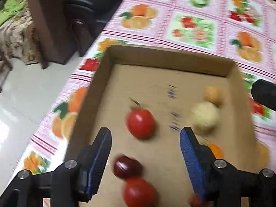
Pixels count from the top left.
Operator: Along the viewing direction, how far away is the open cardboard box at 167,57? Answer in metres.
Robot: Approximately 0.249m
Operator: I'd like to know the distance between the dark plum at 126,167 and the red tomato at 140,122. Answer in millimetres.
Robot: Approximately 51mm
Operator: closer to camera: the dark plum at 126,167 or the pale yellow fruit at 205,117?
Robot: The dark plum
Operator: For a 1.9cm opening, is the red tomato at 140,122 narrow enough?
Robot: No
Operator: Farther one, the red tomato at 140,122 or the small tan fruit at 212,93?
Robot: The small tan fruit
